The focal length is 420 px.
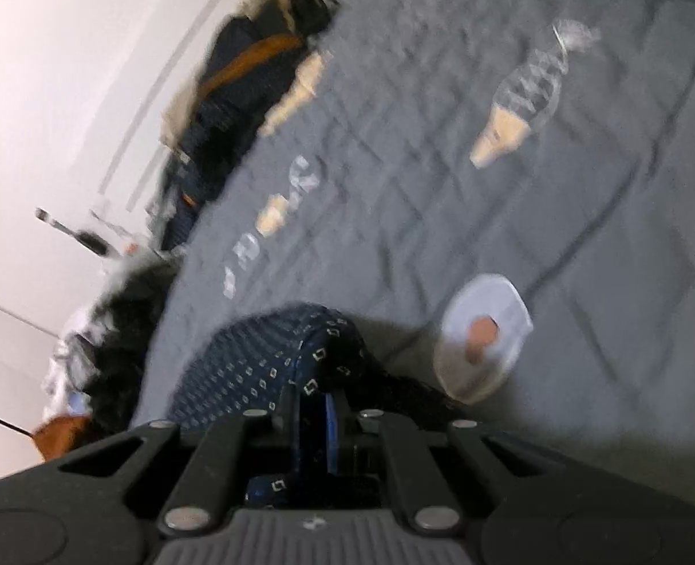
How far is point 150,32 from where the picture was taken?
4.516 feet

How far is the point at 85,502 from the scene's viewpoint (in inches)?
2.03

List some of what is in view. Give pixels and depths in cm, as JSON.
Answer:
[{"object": "bedspread", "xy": [490, 224], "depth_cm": 24.9}, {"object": "garment", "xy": [255, 361], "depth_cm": 24.5}, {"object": "bed", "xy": [394, 137], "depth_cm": 38.7}]

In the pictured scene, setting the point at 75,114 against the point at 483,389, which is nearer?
the point at 483,389

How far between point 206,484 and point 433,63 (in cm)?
42.4

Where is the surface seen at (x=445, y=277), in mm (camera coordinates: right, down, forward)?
(62, -4, 265)

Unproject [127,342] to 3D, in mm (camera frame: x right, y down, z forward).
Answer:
(-431, 117, 755)

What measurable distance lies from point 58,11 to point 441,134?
6.180 feet

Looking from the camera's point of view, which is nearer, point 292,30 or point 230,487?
point 230,487

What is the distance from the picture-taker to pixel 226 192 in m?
0.84

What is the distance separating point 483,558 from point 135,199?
2.06 meters

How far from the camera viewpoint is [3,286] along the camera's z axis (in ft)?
6.40

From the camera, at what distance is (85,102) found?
150.4 cm

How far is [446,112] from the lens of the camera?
1.091 feet

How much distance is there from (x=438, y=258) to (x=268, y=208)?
354 millimetres

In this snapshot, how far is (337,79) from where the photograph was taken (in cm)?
60.6

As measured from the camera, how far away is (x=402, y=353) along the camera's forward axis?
0.873 ft

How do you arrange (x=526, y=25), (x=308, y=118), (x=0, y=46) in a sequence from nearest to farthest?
(x=526, y=25) → (x=308, y=118) → (x=0, y=46)
